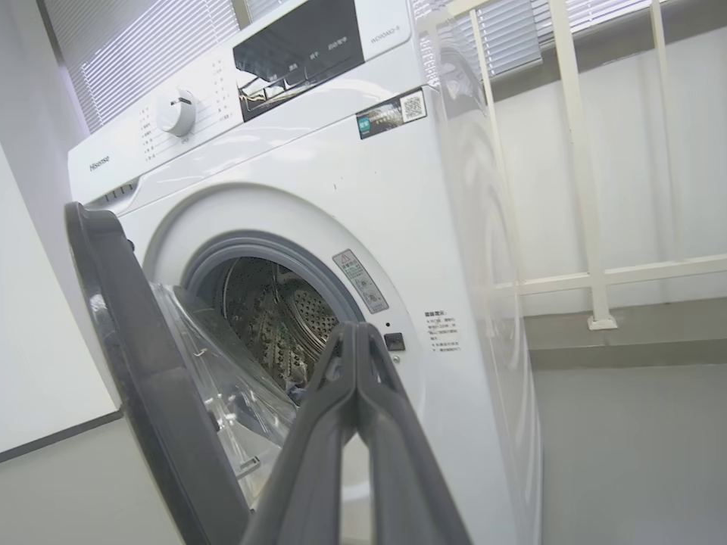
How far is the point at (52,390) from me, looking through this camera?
About 134.1 cm.
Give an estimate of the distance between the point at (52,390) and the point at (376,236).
About 165.0 cm.
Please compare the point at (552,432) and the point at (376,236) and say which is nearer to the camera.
The point at (376,236).
